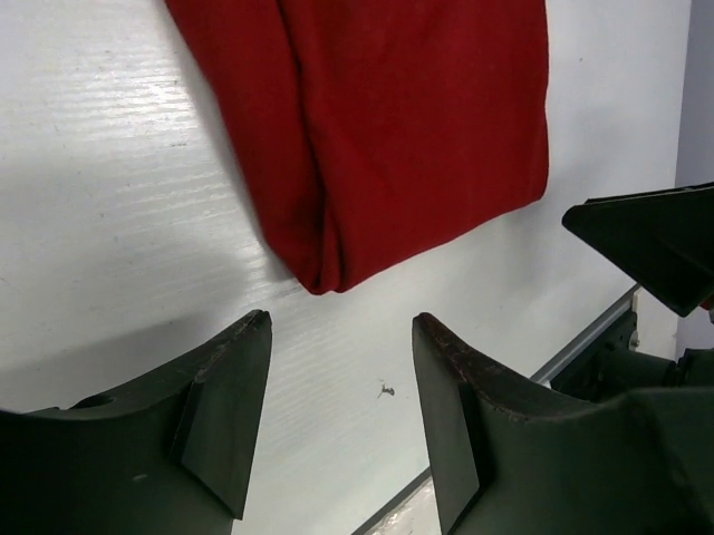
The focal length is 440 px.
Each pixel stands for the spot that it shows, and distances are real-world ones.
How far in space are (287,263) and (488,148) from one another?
131mm

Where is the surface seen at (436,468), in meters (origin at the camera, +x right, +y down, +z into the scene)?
(0.020, 0.050, 0.112)

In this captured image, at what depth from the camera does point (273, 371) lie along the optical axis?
0.187m

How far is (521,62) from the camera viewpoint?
24.5cm

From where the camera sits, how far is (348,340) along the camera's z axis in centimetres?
21.4

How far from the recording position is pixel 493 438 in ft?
0.210

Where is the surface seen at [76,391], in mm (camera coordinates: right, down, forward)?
(-90, 38, 137)

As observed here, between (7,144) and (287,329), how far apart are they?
113 mm

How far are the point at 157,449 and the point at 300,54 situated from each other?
0.143 m

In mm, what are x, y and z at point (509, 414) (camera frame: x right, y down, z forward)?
(21, 20, 61)

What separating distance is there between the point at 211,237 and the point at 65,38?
0.072 m

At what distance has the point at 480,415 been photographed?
72 millimetres

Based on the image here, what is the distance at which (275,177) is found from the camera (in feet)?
0.547

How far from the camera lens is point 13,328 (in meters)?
0.124

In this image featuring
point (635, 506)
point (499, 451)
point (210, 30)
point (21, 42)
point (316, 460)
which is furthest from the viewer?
point (316, 460)

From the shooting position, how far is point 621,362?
1.355 feet

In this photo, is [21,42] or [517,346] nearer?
[21,42]

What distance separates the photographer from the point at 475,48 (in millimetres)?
218

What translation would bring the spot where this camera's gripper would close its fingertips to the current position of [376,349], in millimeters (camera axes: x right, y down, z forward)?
(14, 23, 79)

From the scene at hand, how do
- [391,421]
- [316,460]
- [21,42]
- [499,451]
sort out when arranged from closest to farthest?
[499,451] → [21,42] → [316,460] → [391,421]

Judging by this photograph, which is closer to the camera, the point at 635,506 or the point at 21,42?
the point at 635,506

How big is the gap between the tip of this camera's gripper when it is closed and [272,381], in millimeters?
58

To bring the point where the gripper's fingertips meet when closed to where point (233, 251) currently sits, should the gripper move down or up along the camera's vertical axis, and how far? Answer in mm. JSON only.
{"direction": "up", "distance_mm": 25}

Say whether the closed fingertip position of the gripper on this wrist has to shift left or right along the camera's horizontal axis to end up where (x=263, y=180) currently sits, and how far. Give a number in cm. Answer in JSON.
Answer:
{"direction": "left", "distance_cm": 3.1}

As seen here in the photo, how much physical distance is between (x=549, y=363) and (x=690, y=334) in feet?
1.361

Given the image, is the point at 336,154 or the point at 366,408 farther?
the point at 366,408

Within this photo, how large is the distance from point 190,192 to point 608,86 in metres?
0.379
